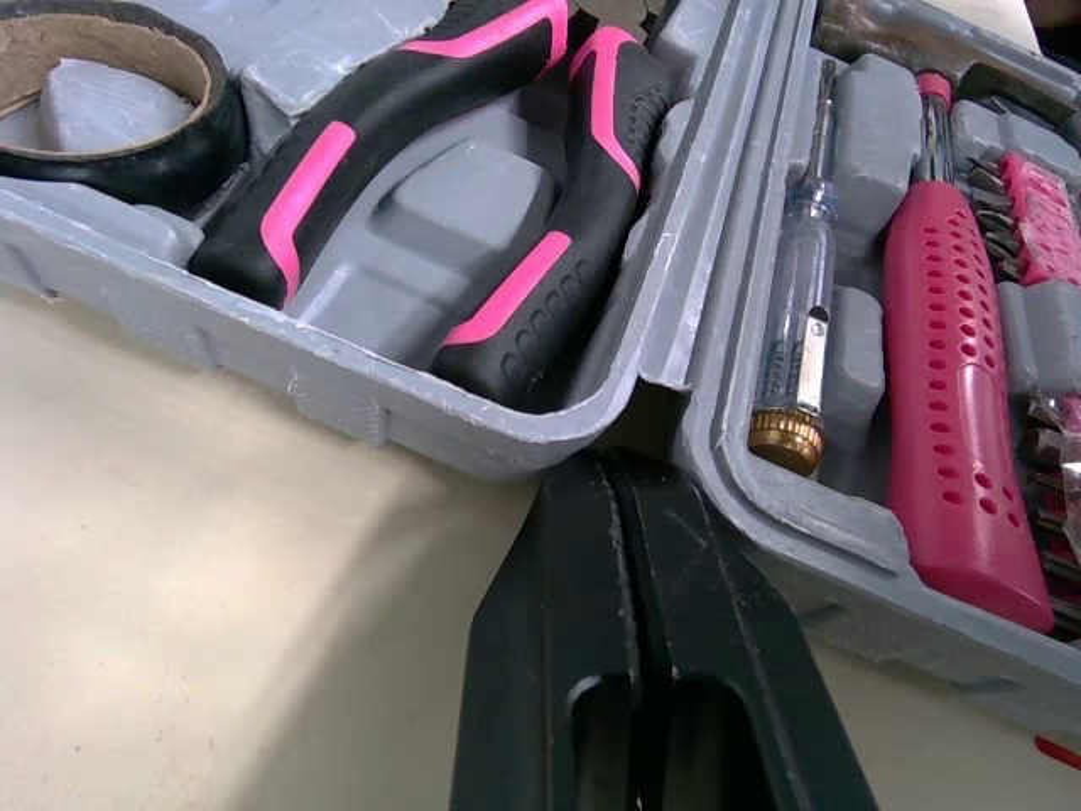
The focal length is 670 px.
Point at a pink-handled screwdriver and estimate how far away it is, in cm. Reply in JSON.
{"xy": [955, 391], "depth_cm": 10.3}
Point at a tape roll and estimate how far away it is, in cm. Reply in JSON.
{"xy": [137, 173], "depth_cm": 8.6}
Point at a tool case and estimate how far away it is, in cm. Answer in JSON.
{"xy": [391, 416], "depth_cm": 8.1}
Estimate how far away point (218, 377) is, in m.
0.093
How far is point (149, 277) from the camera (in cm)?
7.2
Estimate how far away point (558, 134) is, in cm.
13.2
